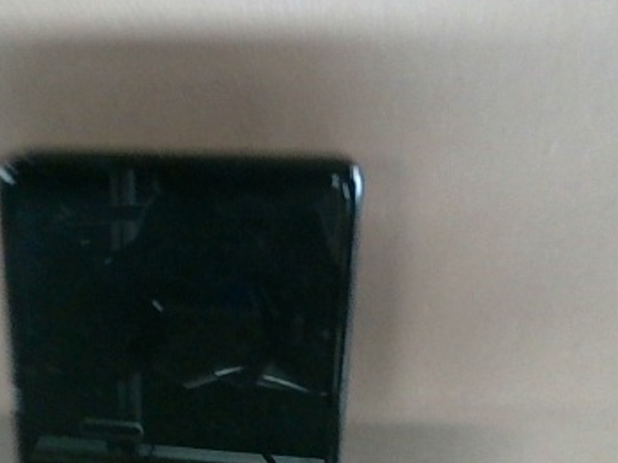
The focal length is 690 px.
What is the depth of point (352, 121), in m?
0.135
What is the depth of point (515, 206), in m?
0.139
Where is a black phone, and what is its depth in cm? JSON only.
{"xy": [176, 375], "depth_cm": 14.1}
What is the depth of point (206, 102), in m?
0.135
